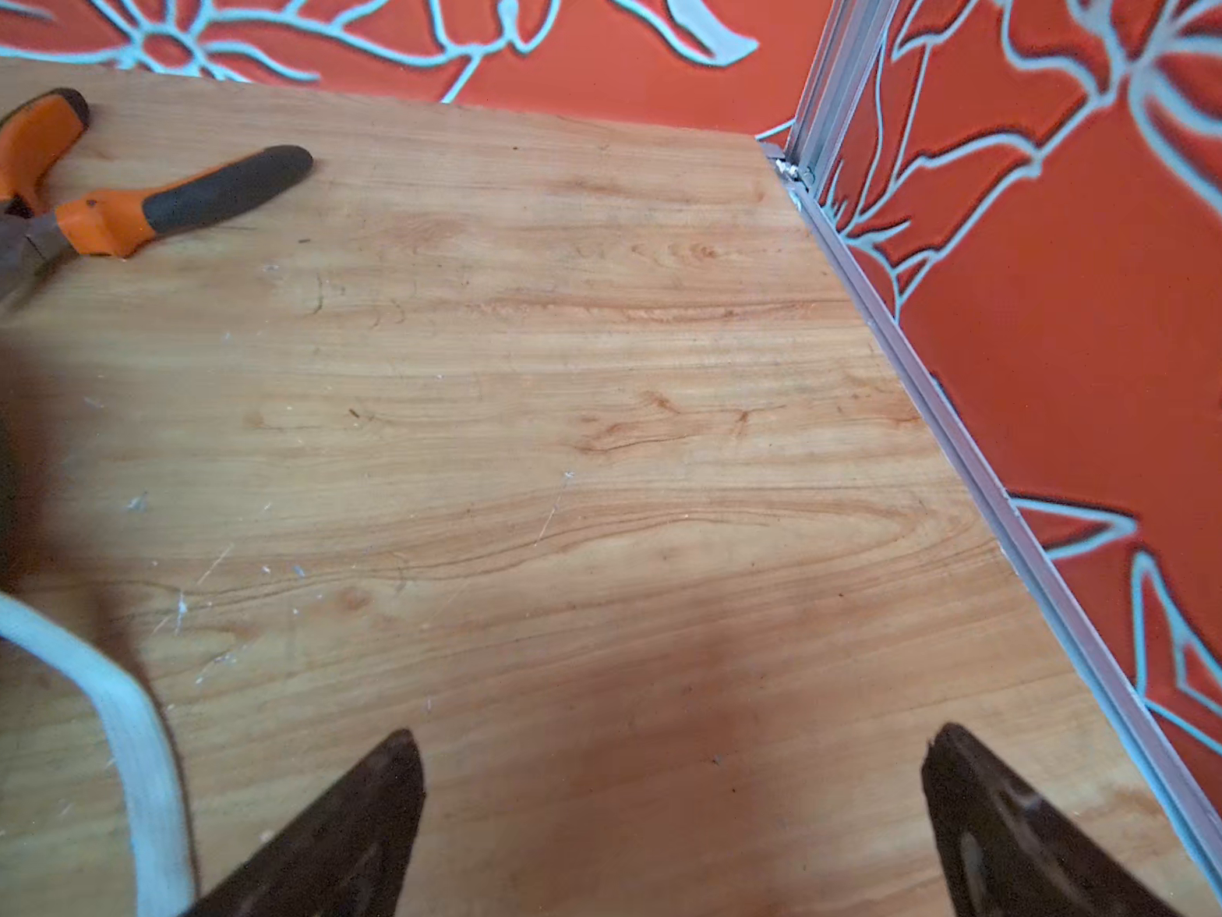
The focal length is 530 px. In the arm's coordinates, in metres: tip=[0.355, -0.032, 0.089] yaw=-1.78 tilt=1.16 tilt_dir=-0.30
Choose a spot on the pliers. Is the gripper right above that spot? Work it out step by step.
Pliers: pixel (99, 216)
Spot straight below the gripper: (629, 816)
Gap right in the image ≈ -0.238 m
Gap up in the image ≈ 0.186 m
Image right, in the arm's axes = (cos(yaw), sin(yaw)) = (cos(-1.78), sin(-1.78)) = (-0.208, -0.978)
Image up, in the arm's axes = (-sin(yaw), cos(yaw)) = (0.978, -0.208)
Move = gap right × image right + gap up × image up = -0.238 × (-0.208, -0.978) + 0.186 × (0.978, -0.208) = (0.231, 0.194) m
New position = tip + move = (0.355, -0.032) + (0.231, 0.194) = (0.586, 0.162) m
Distance to move = √(0.231² + 0.194²) = 0.302 m
Lined up (within 0.02 m)? 0.302 ≥ 0.02, so no
